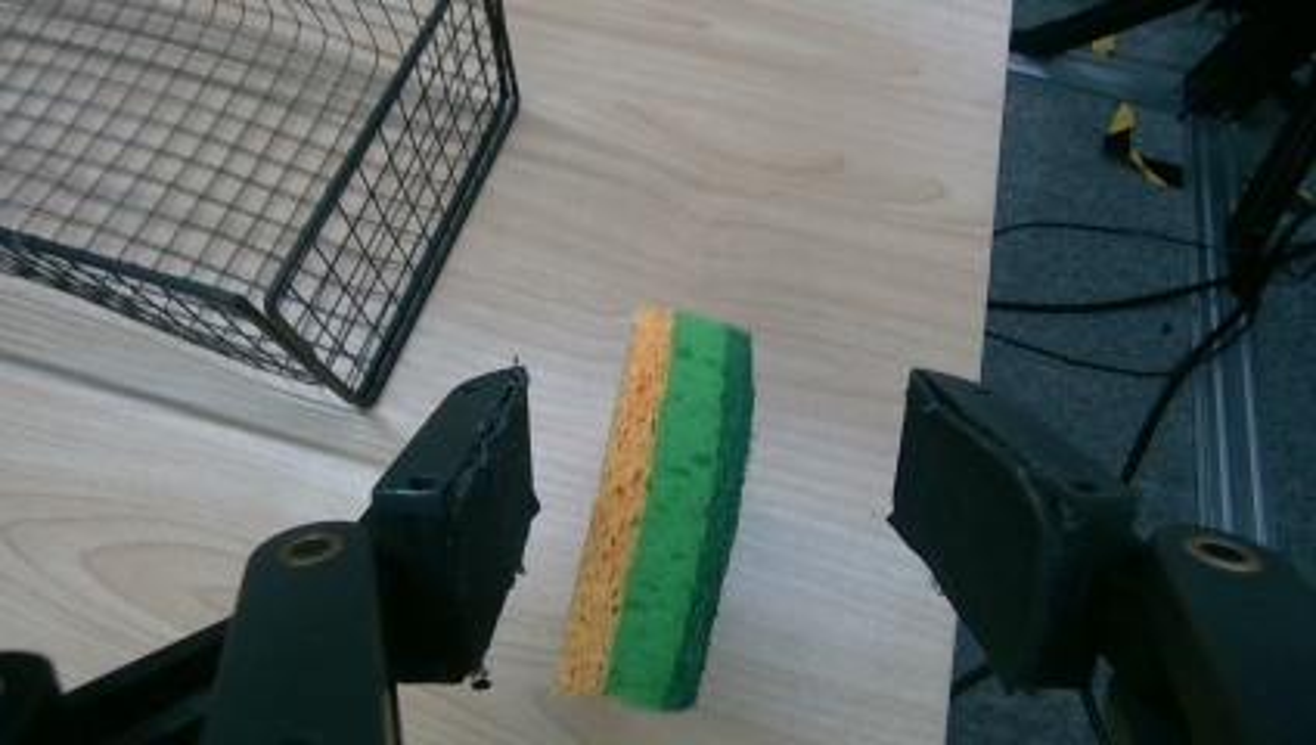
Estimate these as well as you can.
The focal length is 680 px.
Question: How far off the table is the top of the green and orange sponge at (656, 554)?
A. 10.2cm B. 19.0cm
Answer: A. 10.2cm

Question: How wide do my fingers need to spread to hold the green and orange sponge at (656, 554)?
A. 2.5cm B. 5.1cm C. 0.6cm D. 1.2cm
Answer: A. 2.5cm

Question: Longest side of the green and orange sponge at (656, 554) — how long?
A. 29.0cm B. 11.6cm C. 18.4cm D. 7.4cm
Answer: D. 7.4cm

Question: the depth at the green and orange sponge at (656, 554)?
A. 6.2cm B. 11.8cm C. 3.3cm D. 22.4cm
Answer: B. 11.8cm

